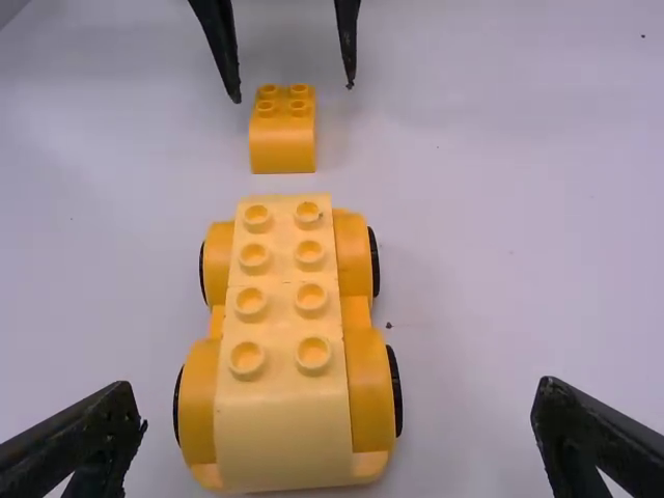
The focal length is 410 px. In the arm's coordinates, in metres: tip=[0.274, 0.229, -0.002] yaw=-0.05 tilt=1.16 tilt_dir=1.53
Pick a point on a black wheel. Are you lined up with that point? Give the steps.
Black wheel: pixel (390, 352)
Where the gripper would land if lowered straight down: (336, 405)
Gap right in the image ≈ 0.016 m
Gap up in the image ≈ 0.021 m
Image right, in the arm's axes = (cos(yaw), sin(yaw)) = (cos(-0.05), sin(-0.05)) = (0.999, -0.050)
Image up, in the arm's axes = (-sin(yaw), cos(yaw)) = (0.050, 0.999)
Move = gap right × image right + gap up × image up = 0.016 × (0.999, -0.050) + 0.021 × (0.050, 0.999) = (0.017, 0.020) m
Goal = tip + move = (0.274, 0.229) + (0.017, 0.020) = (0.291, 0.249) m
Distance to move = √(0.017² + 0.020²) = 0.026 m
Lined up (within 0.02 m)? 0.026 ≥ 0.02, so no
